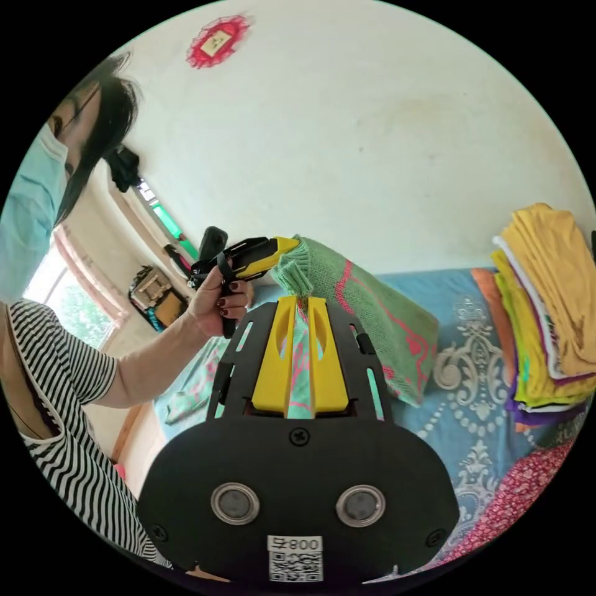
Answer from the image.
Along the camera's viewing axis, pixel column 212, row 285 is 21.7 cm out.
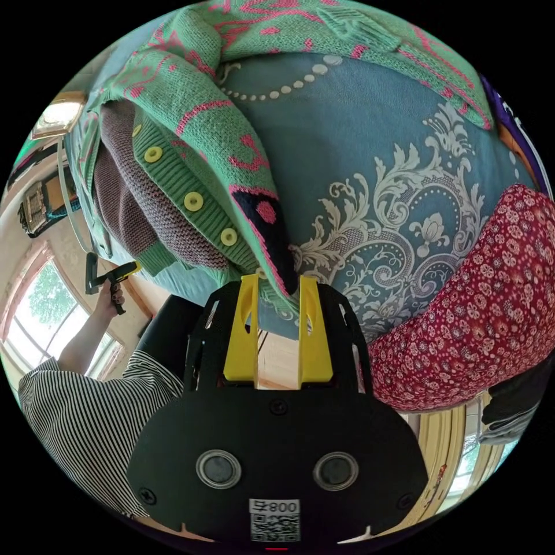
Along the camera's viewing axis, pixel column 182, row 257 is 21.4 cm out.
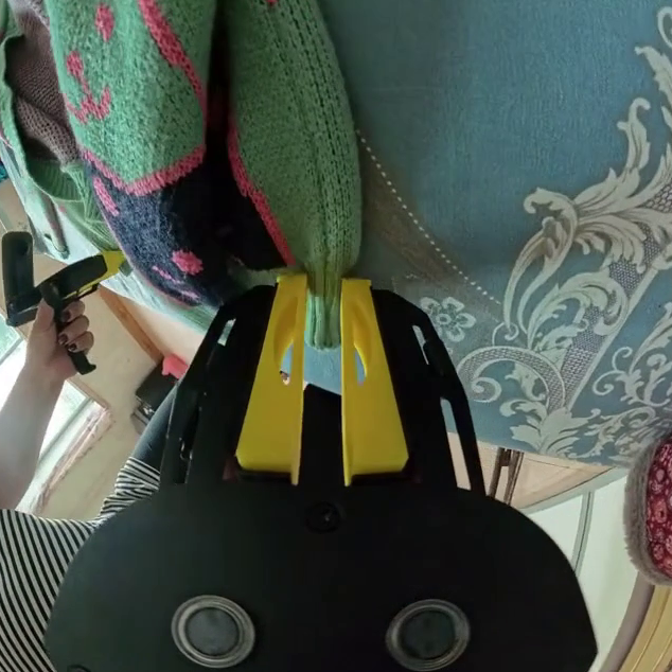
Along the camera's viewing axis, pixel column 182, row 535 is 4.5 cm out.
